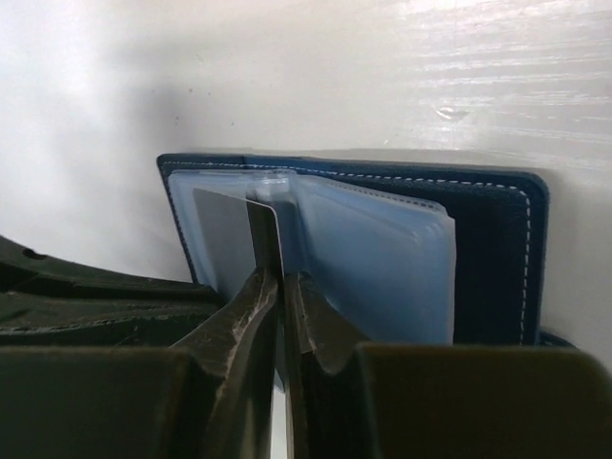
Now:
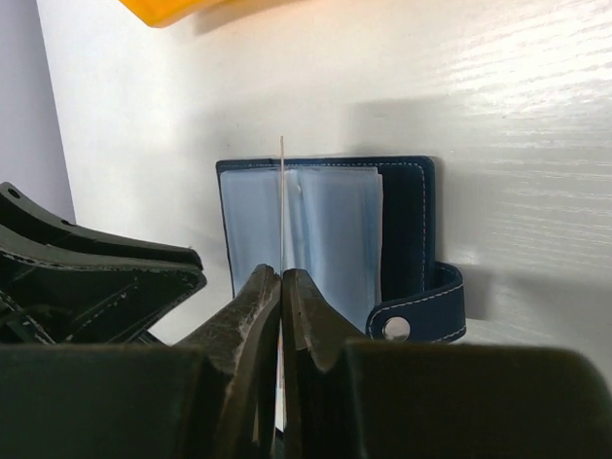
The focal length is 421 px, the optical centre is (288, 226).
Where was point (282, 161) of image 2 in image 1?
[270, 151]
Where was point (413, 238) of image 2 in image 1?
[505, 300]
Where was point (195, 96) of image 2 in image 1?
[119, 39]
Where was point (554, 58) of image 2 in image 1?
out of view
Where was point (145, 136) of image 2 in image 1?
[53, 90]
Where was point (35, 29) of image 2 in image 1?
out of view
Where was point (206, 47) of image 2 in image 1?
out of view
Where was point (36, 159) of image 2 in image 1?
out of view
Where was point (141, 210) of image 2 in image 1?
[63, 185]
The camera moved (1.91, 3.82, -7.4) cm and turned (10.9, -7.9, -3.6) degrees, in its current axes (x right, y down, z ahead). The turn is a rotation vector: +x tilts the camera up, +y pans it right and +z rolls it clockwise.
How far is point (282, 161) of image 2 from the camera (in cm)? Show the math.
In image 1: (270, 151)
Lens distortion: small
Corrected for the turn = (270, 151) rotated by (-10.9, 7.9, 3.6) degrees = (330, 233)
Disparity in y = 233 - 161 = 72 px
Pixels from centre = 233 - 226 = 7 px
Depth = (focal length · move down - pixels from centre · move ahead) / disparity = (421 · 3.82 - 7 · (-7.4)) / 72 = (1608.22 - (-51.8)) / 72 = 1660.02 / 72 = 23.1 cm
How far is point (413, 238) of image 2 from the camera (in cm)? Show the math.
In image 1: (505, 300)
Lens distortion: small
Corrected for the turn = (505, 300) rotated by (-10.9, 7.9, 3.6) degrees = (593, 416)
Disparity in x = 593 - 413 = 180 px
Pixels from centre = 593 - 288 = 305 px
Depth = (focal length · move right - pixels from centre · move ahead) / disparity = (421 · 1.91 - 305 · (-7.4)) / 180 = (804.11 - (-2257)) / 180 = 3061.11 / 180 = 17.0 cm
